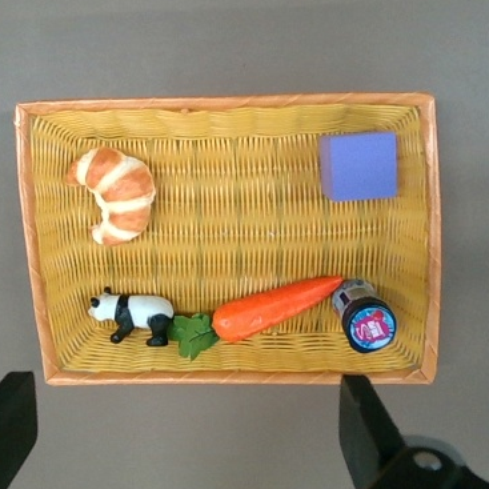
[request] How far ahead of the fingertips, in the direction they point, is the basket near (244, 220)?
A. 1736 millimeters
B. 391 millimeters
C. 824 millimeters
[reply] B
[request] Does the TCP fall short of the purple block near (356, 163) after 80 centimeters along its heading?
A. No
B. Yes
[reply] A
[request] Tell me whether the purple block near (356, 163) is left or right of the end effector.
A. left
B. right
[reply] B
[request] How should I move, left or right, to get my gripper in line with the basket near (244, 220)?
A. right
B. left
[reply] A
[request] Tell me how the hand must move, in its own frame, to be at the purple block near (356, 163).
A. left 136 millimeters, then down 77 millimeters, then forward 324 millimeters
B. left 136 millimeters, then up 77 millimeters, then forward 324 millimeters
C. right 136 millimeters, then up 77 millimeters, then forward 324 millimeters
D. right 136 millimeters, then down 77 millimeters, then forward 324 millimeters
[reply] C
